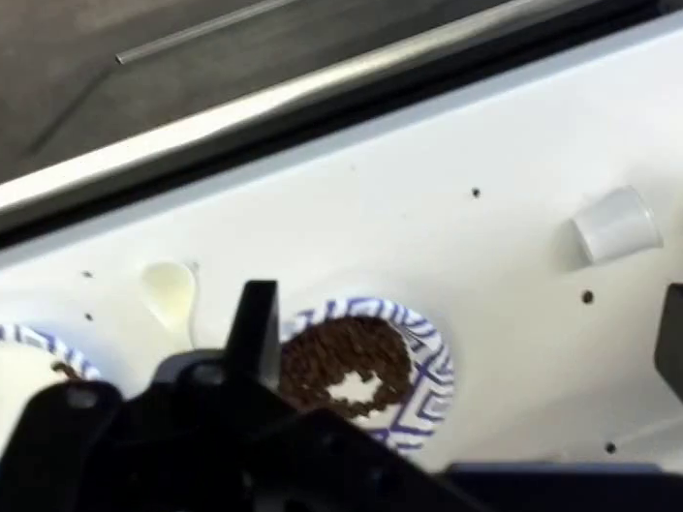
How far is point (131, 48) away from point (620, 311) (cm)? 101.0 centimeters
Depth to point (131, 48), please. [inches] 49.3 inches
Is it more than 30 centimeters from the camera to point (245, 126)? Yep
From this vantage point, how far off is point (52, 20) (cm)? 121.8 centimeters
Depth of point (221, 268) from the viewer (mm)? 478 millimeters
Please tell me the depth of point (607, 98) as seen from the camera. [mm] 470 millimeters
